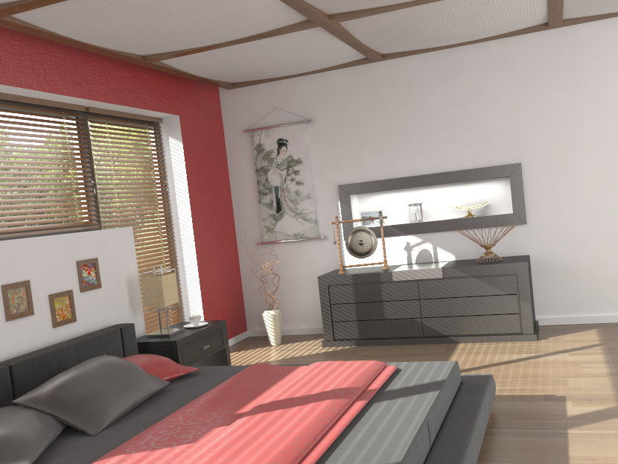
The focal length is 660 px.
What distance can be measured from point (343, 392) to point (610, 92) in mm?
3680

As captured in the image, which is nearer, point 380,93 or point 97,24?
point 97,24

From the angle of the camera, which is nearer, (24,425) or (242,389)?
(24,425)

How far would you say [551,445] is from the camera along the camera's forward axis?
9.76 feet

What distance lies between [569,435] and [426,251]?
2866 millimetres

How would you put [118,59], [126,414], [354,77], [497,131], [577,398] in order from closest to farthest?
[126,414], [577,398], [118,59], [497,131], [354,77]

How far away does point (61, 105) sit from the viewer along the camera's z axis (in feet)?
14.9

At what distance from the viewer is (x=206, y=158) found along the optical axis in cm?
606

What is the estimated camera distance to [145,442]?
258cm

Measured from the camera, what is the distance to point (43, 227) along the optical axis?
4299 millimetres

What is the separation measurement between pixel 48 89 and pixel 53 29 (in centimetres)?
51

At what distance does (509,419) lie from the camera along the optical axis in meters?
3.37

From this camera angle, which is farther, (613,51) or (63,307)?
(613,51)

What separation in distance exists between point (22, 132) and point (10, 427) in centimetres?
227

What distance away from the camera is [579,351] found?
15.0 ft

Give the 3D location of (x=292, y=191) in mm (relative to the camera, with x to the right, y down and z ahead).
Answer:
(-157, -376, 6206)

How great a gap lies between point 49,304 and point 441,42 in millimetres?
3407

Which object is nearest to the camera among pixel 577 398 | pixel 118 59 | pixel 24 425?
pixel 24 425

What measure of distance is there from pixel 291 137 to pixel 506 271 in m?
2.34

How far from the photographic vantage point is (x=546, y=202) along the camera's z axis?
5450mm

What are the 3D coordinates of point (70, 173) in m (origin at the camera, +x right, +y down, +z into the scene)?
(-1.66, -0.40, 4.59)

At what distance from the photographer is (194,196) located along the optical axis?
579 centimetres

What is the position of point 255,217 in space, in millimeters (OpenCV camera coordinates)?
(-514, -136, 6376)
